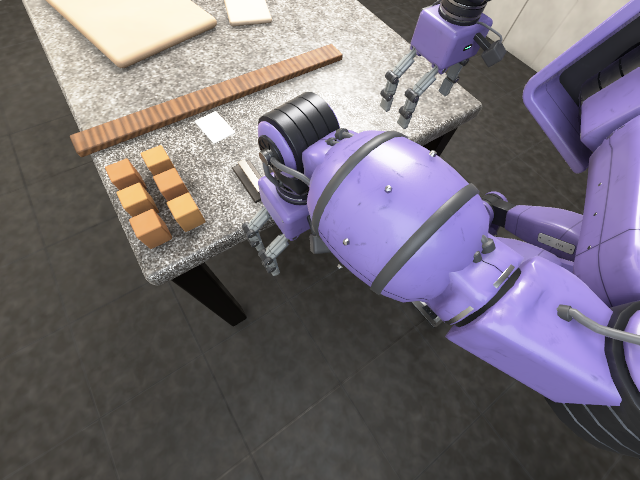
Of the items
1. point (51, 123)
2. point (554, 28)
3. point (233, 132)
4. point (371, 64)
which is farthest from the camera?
point (554, 28)

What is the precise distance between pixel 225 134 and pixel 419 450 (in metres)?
1.25

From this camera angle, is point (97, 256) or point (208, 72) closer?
point (208, 72)

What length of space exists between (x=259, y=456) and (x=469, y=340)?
44.16 inches

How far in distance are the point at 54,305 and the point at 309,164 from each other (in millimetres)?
1488

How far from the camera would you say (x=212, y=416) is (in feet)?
3.52

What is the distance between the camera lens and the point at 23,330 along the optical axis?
115.8 cm

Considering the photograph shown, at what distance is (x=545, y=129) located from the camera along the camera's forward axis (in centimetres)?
41.2

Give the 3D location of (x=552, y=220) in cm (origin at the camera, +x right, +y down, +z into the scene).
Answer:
(64.4, -5.4, 80.0)

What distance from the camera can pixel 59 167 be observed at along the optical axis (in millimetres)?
1499

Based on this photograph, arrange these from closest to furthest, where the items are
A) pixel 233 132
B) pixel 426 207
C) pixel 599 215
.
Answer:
pixel 426 207, pixel 599 215, pixel 233 132

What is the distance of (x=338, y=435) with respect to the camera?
3.515 ft

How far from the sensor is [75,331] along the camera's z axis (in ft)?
3.83

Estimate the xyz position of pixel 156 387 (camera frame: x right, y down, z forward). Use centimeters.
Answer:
(-62.4, 56.3, 110.2)

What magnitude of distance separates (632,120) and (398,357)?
1092 millimetres

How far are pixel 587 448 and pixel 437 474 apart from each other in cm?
60.4

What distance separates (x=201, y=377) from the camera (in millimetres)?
1125

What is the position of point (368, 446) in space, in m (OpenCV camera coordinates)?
(0.179, 0.760, 1.062)

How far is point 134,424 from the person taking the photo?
104.7 cm

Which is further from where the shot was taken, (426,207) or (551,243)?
(551,243)

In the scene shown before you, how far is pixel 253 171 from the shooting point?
64.5 cm

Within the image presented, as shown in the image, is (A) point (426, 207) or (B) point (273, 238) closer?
(A) point (426, 207)

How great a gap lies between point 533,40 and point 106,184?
2.74 metres
